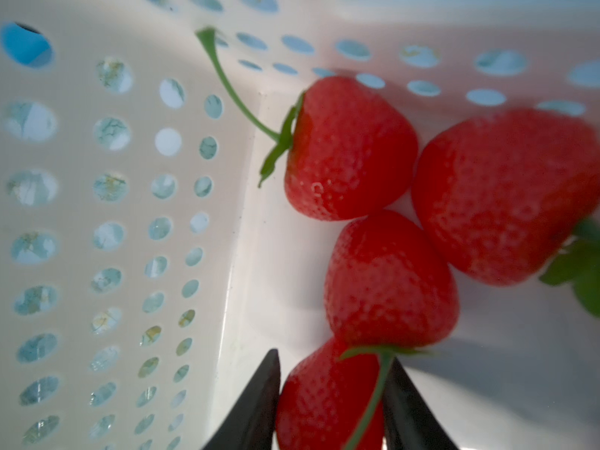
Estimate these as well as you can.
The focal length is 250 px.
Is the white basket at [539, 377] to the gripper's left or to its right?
Right
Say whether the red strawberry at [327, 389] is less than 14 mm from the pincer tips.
Nope
